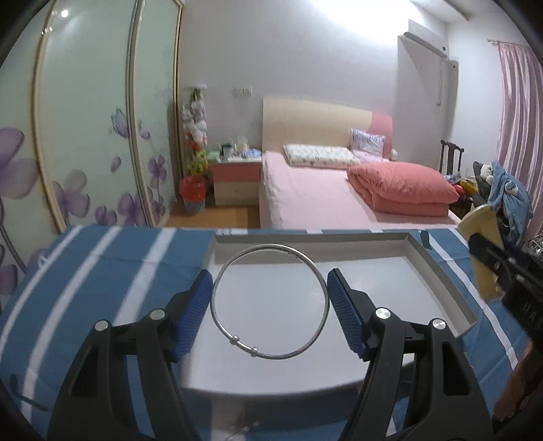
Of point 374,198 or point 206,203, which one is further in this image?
point 206,203

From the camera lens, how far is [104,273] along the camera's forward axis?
0.778 ft

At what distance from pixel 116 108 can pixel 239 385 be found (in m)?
1.41

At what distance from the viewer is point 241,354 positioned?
170mm

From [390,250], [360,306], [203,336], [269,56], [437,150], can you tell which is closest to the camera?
[360,306]

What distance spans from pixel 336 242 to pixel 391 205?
978mm

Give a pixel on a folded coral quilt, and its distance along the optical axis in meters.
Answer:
(404,190), 0.996 meters

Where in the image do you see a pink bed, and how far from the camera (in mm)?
[322,193], 1268 mm

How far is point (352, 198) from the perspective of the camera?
1237 millimetres

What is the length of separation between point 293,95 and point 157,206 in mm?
1638

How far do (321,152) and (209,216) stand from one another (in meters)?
1.16

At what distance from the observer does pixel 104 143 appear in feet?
2.68

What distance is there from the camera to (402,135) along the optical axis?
79.85 inches

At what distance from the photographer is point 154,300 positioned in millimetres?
216

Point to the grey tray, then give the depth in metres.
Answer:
[441, 271], 0.222 metres

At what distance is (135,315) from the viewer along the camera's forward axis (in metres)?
0.19

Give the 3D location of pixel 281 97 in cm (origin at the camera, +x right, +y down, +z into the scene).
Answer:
(9.9, -121.9, 181.0)

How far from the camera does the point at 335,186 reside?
1391mm

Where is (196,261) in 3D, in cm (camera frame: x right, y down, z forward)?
(-10.8, 5.9, 28.3)

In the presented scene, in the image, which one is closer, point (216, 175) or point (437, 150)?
point (216, 175)
